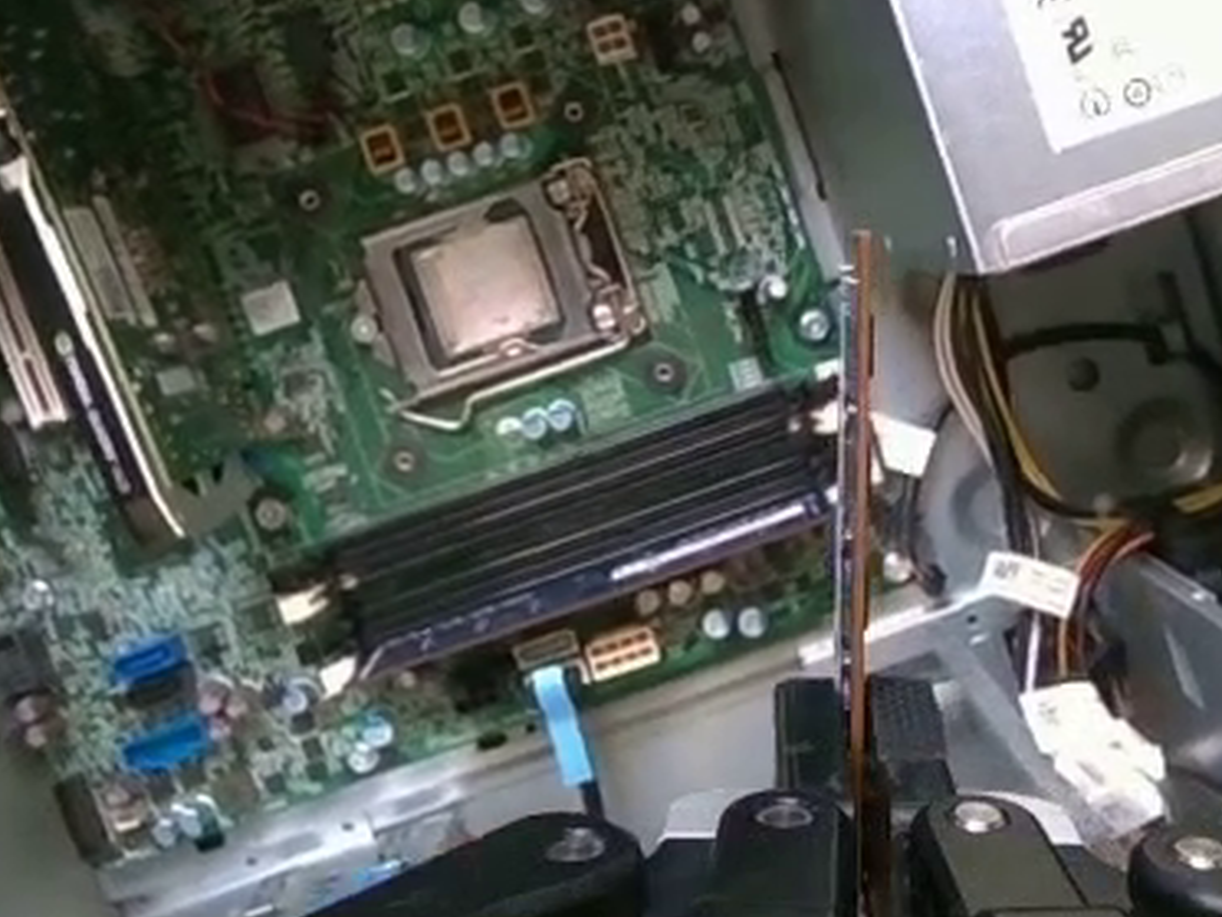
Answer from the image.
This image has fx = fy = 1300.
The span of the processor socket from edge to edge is 0.07m.
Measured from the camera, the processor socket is 0.35m away.
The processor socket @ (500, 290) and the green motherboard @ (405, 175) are 0.04m apart.
